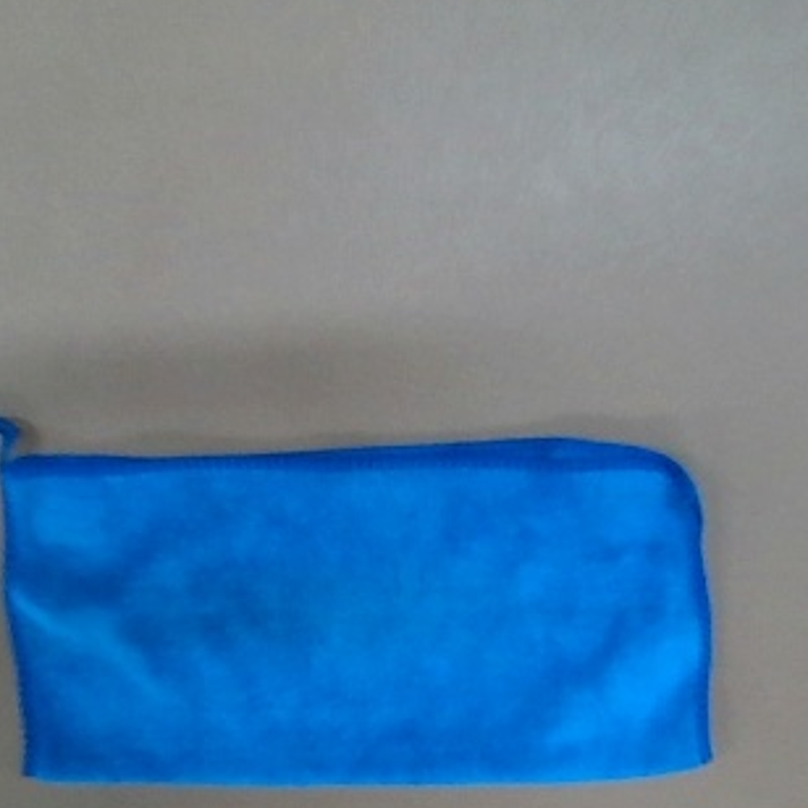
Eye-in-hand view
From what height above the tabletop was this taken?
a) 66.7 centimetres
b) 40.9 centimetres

b) 40.9 centimetres

